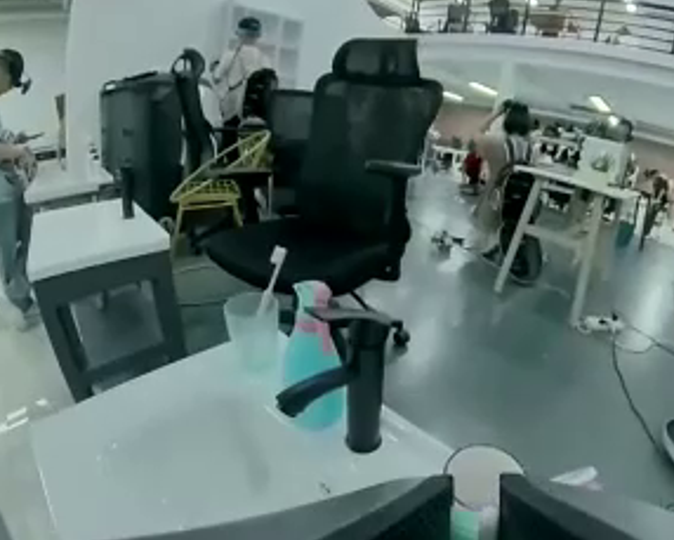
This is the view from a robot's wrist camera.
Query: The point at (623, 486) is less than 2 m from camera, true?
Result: Yes
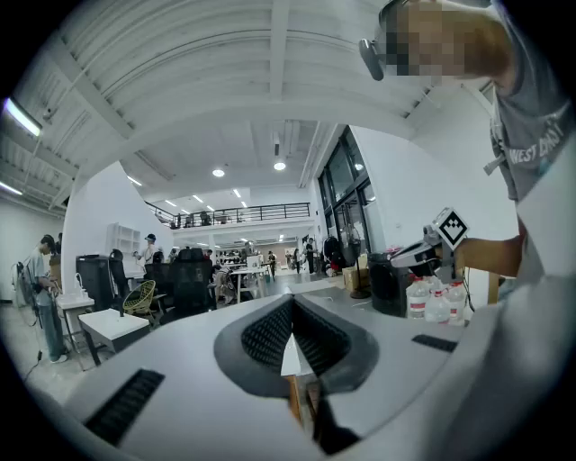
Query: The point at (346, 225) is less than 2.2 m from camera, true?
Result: No
